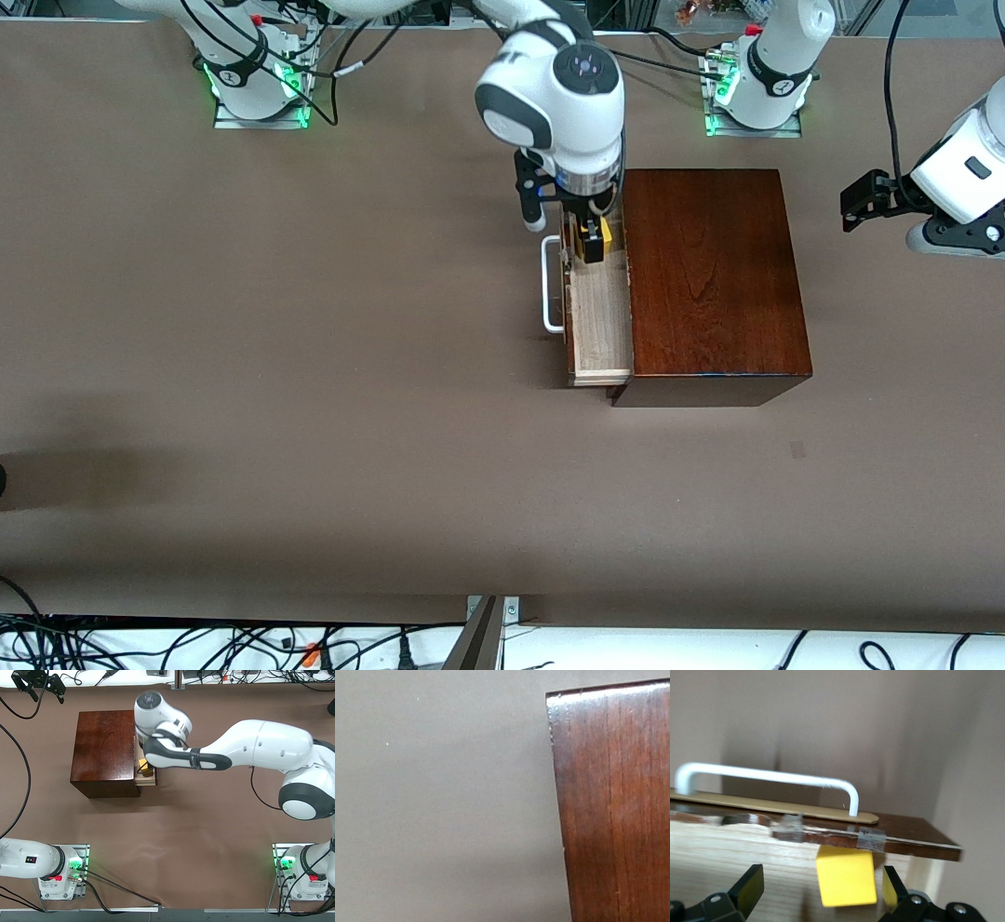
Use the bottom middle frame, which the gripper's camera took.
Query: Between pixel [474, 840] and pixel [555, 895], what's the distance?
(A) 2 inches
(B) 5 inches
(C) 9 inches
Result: (B) 5 inches
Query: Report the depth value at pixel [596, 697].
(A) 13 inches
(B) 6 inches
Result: (A) 13 inches
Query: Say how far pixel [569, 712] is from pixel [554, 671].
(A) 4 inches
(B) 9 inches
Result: (B) 9 inches
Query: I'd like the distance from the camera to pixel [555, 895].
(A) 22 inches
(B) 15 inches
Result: (A) 22 inches
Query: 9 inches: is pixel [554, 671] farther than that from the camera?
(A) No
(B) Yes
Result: (B) Yes
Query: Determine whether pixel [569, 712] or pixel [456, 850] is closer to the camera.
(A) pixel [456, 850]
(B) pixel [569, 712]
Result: (B) pixel [569, 712]
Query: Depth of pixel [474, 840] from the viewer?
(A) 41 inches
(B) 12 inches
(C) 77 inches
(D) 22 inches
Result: (D) 22 inches
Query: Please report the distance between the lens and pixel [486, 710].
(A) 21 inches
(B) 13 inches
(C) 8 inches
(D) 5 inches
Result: (A) 21 inches
